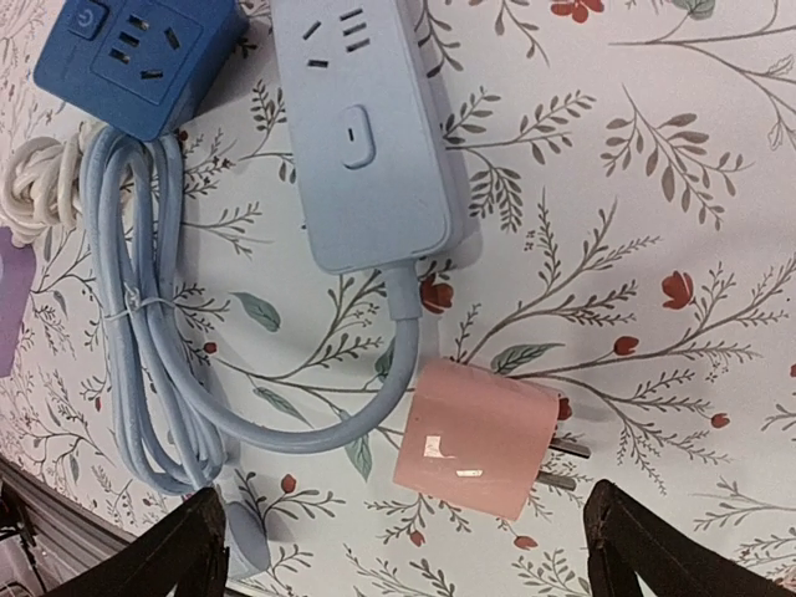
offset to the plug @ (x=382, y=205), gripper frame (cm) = left: 0.6 / up: 6.1 / forward: 5.3
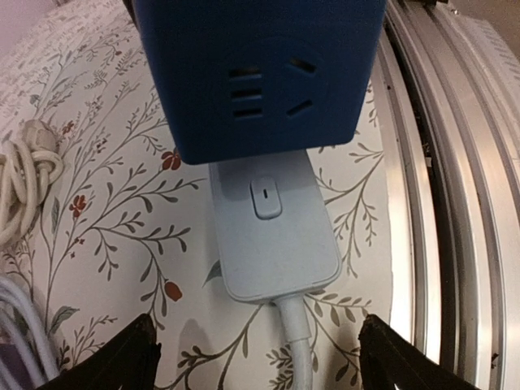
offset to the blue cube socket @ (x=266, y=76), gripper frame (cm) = right: 0.2 / up: 8.5 / forward: 0.8
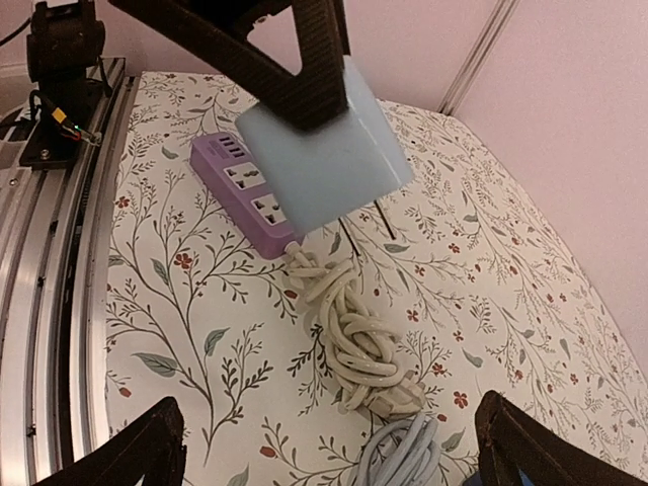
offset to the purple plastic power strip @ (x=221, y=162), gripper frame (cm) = left: 10.4 / up: 2.1 / forward: 26.9
